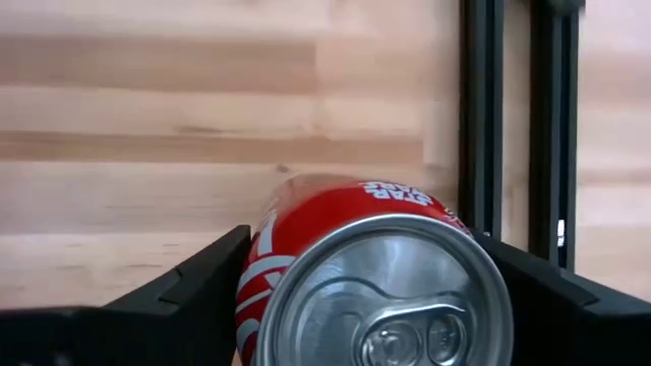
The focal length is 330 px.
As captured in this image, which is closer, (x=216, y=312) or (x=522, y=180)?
(x=216, y=312)

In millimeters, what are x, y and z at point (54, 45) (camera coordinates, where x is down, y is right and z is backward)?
(-83, -168, -198)

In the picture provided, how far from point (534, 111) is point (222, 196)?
225 millimetres

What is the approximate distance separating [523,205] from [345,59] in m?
0.165

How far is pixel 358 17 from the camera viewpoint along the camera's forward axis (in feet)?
0.737

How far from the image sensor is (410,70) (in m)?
0.230

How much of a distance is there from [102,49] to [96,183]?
8.3cm

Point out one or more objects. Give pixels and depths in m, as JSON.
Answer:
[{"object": "red can", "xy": [355, 265], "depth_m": 0.071}]

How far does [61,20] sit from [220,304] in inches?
8.83

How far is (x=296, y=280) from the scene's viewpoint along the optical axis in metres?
0.069

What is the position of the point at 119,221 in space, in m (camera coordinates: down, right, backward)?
(0.024, -0.133, -0.205)

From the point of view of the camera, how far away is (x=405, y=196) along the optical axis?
8.1 cm

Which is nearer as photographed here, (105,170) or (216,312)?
(216,312)

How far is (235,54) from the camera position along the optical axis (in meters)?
0.214

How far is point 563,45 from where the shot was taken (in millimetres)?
226

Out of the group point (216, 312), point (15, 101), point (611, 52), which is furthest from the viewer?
point (611, 52)

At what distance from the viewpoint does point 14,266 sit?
196 mm

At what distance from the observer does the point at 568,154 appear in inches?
8.88
